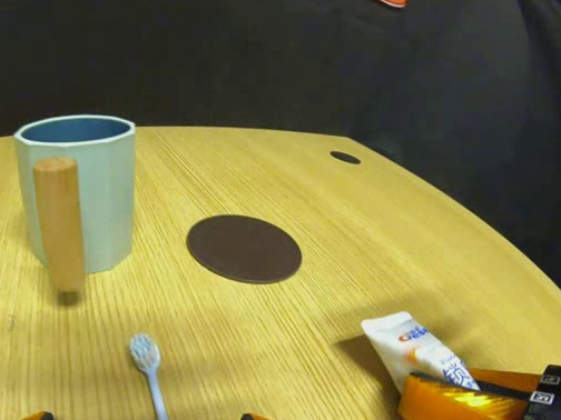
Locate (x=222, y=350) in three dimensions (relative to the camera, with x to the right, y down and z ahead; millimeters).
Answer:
(-29, 90, 185)

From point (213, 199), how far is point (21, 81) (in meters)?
0.342

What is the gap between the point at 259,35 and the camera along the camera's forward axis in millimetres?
520

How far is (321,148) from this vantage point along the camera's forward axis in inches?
23.97

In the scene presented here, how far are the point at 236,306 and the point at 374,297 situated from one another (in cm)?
11.9

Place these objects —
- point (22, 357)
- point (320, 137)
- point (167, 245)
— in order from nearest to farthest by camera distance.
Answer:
point (22, 357), point (167, 245), point (320, 137)

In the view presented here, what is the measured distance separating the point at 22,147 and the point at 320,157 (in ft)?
1.474

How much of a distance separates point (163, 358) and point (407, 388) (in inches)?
5.67

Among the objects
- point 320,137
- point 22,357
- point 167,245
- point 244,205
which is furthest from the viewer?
point 320,137

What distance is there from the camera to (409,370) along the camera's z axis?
18.5 centimetres

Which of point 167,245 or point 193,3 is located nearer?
point 167,245

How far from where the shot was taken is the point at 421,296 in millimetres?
298

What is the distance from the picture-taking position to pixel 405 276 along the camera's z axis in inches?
12.49

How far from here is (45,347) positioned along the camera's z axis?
0.145 meters

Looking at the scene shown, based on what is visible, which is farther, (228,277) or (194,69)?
(194,69)

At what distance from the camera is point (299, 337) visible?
21.3 cm

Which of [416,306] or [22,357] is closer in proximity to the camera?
[22,357]

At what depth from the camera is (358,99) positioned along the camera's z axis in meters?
0.672

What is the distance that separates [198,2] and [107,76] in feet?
0.621

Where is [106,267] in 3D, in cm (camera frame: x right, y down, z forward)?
(-11.6, 4.3, 21.5)

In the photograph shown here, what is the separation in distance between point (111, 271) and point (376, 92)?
0.644 metres

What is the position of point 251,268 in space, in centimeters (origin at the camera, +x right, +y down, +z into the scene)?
(-2.1, 4.8, 25.9)

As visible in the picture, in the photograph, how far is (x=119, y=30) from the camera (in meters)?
0.410
